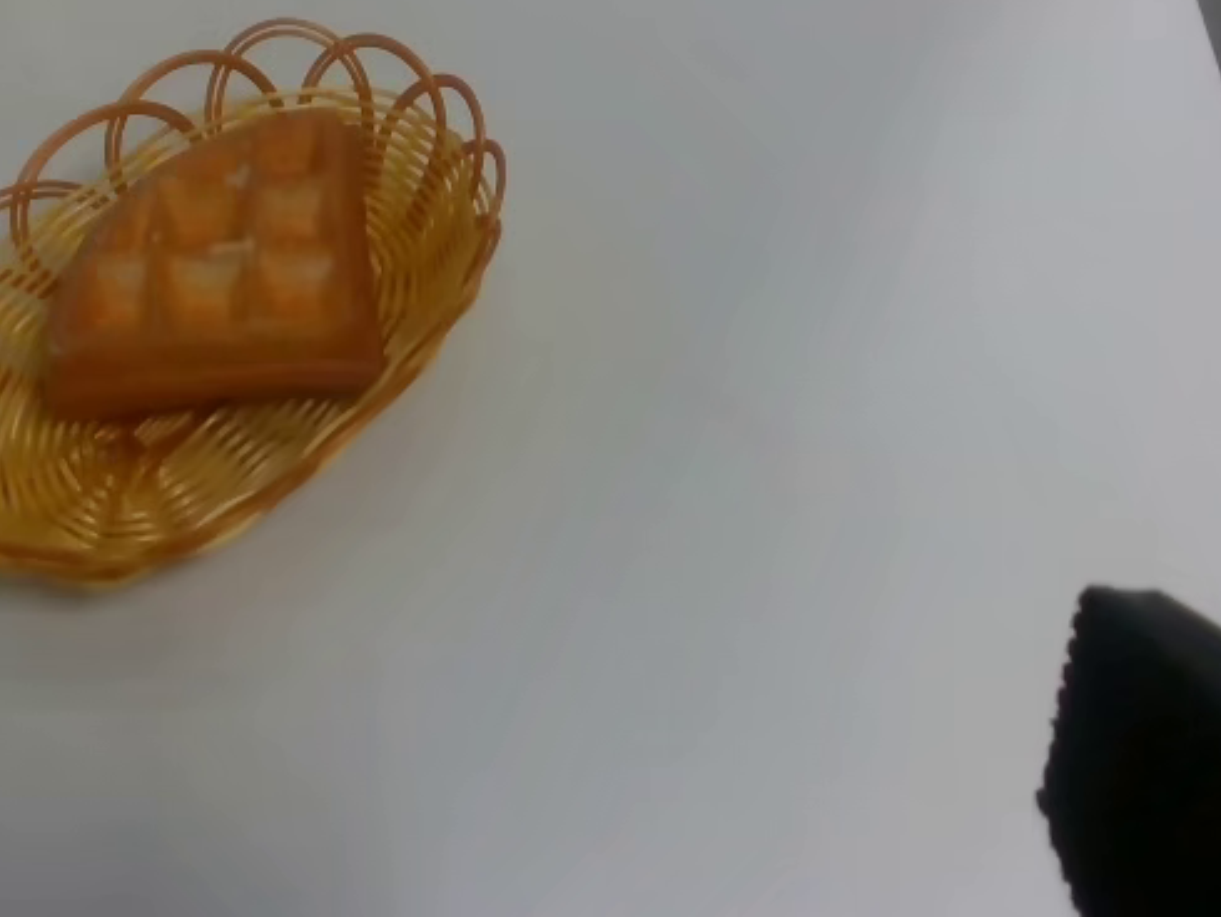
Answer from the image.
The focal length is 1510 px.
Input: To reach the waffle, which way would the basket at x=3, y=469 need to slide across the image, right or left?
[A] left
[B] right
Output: [B] right
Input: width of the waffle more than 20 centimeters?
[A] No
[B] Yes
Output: [A] No
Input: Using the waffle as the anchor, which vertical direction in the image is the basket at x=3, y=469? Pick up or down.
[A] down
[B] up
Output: [A] down
